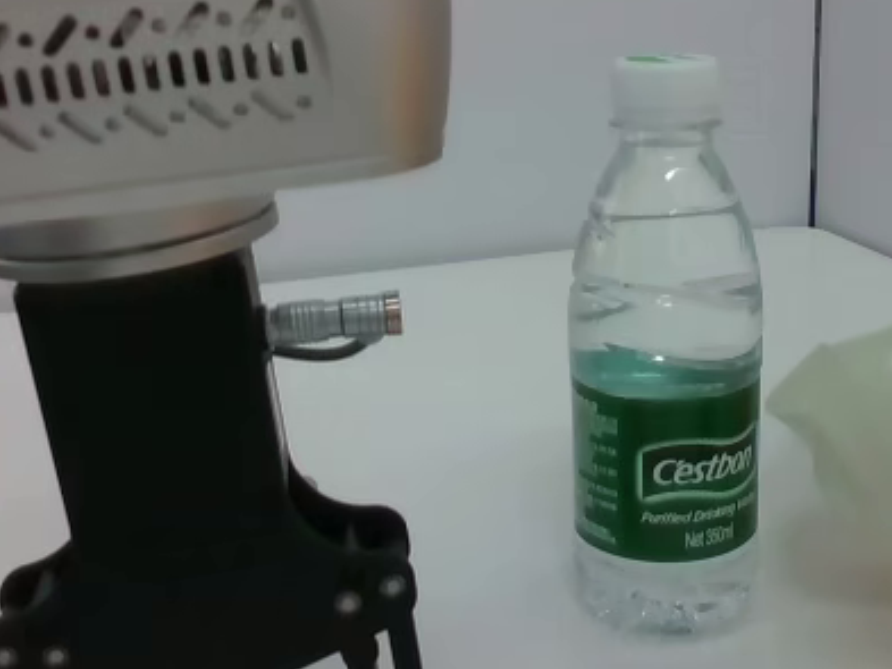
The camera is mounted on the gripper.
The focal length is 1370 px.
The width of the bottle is 6 centimetres.
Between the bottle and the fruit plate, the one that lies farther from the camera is the fruit plate.
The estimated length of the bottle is 18 centimetres.
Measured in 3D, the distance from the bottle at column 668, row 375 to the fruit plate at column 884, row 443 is 15 centimetres.
